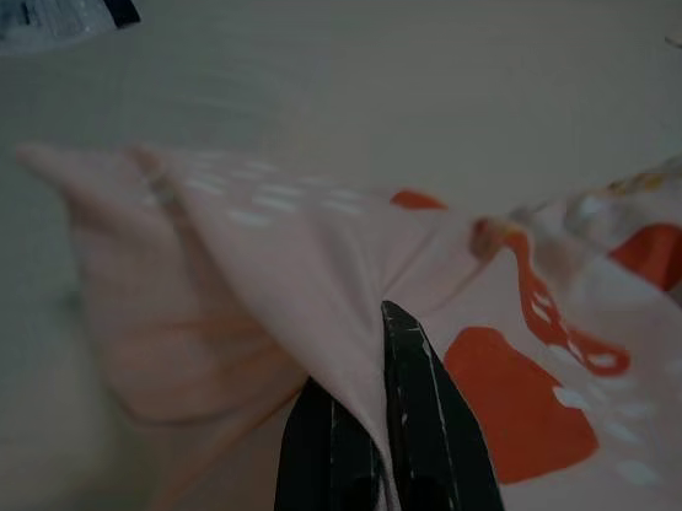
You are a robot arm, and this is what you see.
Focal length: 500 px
What's the camera depth reading for point (x=202, y=211) (mm)? Roughly is fine. Tell me briefly.
126 millimetres, roughly.
how far is point (x=300, y=235) from point (x=202, y=211) in real life
In mm, please. Roughly is fine. Tell me briefly.
Best guess: 27 millimetres.
Is point (x=573, y=41) or is point (x=194, y=214) the farther one from the camera? Answer in a sentence.
It's point (x=573, y=41).
Depth comparison between point (x=300, y=235) and point (x=313, y=319): which is farther? Tell me briefly.
Point (x=300, y=235), by depth.
Is distance camera to point (x=215, y=6) smaller than 1700 millimetres? Write 1 for yes and 0 for no.
1
